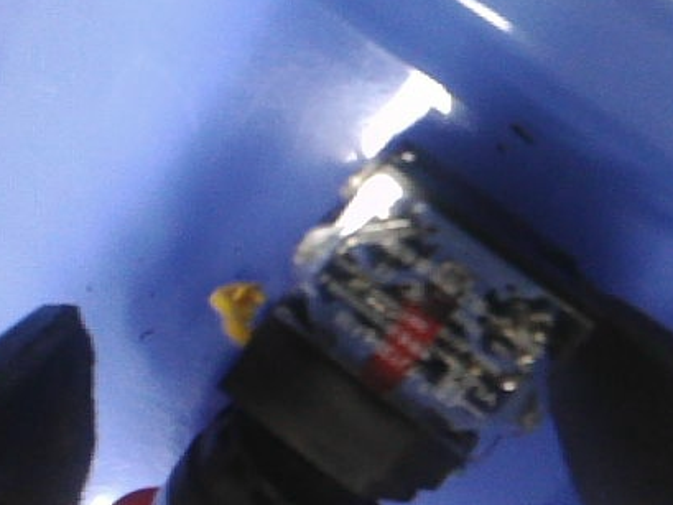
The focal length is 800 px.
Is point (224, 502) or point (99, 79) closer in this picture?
point (224, 502)

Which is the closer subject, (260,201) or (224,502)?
(224,502)

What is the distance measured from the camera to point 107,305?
15.4 centimetres

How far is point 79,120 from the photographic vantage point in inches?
5.72

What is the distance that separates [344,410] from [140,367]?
5.9 centimetres

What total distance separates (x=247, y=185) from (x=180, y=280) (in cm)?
2.3

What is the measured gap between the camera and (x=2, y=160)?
0.151 m

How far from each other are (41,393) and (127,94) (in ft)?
0.197

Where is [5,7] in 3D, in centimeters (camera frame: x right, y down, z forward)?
(-6.0, -4.4, 14.3)

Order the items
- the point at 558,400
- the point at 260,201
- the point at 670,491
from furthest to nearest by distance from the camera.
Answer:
the point at 260,201 → the point at 558,400 → the point at 670,491

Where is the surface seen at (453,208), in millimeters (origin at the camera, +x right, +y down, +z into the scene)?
(15, -6, 105)

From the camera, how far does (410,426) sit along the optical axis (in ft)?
0.365

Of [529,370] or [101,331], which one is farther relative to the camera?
[101,331]

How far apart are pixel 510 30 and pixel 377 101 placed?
36mm

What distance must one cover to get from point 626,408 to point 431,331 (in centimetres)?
2.5

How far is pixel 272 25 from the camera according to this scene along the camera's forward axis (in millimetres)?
133

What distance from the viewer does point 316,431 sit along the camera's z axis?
113 mm

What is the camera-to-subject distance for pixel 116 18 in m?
0.139

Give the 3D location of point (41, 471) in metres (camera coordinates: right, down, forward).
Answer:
(-0.037, 0.027, 0.104)

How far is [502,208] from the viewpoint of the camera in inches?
5.07

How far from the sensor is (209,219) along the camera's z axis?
5.69 inches

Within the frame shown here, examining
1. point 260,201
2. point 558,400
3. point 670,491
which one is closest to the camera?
point 670,491
